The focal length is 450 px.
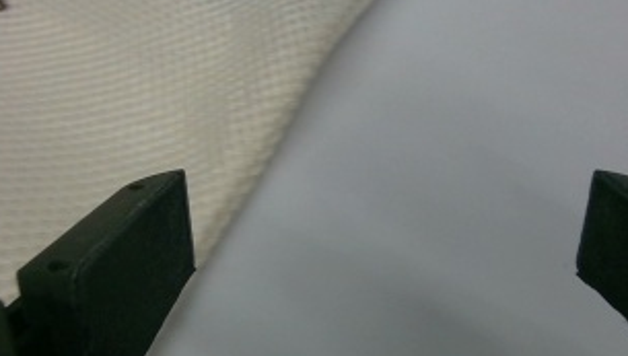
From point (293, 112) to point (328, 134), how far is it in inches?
0.56

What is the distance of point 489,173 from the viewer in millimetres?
151

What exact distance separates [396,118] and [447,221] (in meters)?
0.042

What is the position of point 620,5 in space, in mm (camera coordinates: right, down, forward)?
(149, -84, 203)

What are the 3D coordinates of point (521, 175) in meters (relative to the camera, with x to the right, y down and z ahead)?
(0.073, -0.001, 0.152)

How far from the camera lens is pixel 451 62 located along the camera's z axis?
175mm

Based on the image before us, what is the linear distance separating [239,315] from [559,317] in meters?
0.093

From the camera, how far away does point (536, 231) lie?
5.59 inches

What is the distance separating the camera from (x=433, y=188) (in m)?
0.147

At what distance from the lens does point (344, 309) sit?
0.128m

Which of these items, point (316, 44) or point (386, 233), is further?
point (316, 44)

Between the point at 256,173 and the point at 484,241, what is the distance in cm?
7.5

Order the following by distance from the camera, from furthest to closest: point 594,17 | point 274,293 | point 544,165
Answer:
point 594,17 > point 544,165 > point 274,293

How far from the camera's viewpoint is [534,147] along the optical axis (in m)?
0.158

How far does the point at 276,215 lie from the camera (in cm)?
14.0

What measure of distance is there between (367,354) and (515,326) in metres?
0.044

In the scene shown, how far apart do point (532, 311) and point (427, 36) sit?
0.371ft

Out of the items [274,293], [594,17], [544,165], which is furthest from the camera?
[594,17]

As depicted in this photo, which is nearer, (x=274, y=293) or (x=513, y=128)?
(x=274, y=293)

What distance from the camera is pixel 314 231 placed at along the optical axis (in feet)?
0.453

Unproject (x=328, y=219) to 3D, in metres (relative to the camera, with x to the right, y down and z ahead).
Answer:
(0.005, 0.013, 0.140)

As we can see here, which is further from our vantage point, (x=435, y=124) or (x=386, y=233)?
(x=435, y=124)

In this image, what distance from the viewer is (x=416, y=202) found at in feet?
0.474
